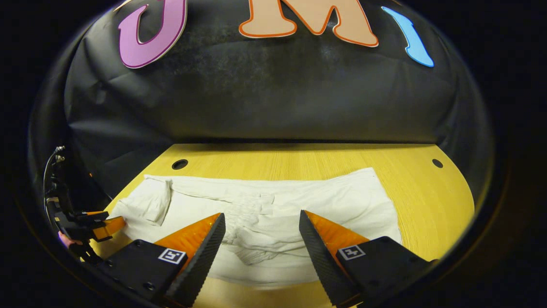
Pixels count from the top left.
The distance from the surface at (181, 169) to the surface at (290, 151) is 0.281 m.
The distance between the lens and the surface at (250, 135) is 0.381 m.
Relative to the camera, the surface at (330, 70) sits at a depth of 0.262 m.
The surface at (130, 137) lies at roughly 0.351 m from the camera.
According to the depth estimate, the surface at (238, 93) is 0.298 m from the camera.
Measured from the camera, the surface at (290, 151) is 0.397 m away.
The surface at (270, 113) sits 0.337 m from the camera.
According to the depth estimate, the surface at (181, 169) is 0.332 m from the camera.
